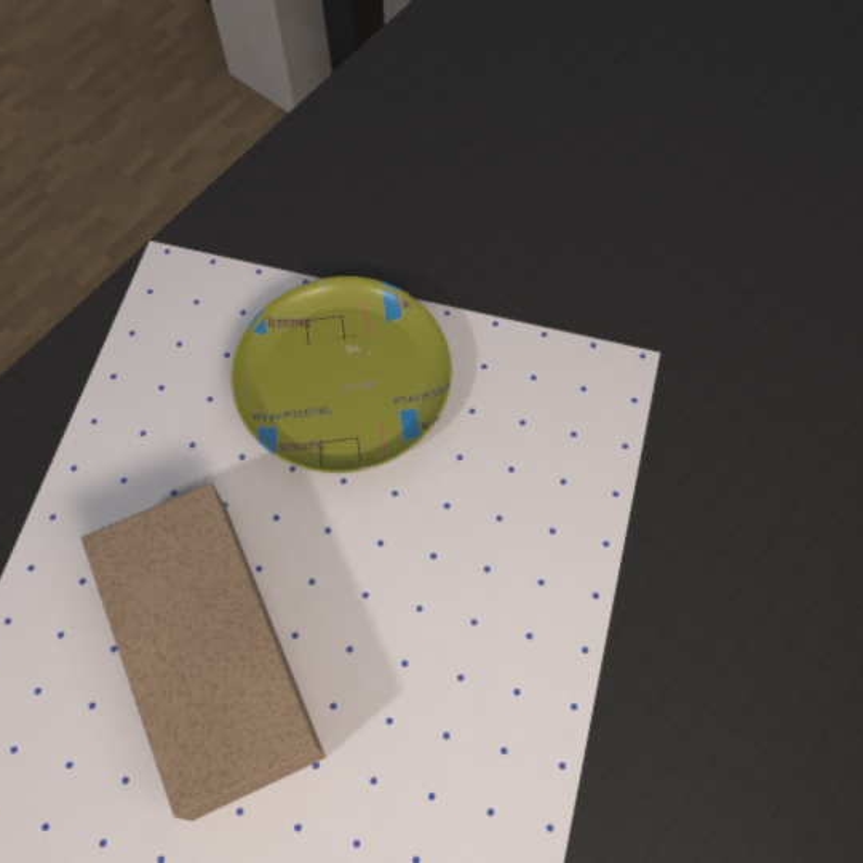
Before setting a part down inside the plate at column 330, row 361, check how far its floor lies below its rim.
1.1 centimetres.
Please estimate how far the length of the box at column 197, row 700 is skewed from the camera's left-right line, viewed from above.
65 deg.
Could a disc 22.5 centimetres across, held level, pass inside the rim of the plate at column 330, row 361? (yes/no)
No.
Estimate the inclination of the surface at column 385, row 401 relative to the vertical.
90 deg.
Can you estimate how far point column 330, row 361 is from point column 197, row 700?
22.0 centimetres.
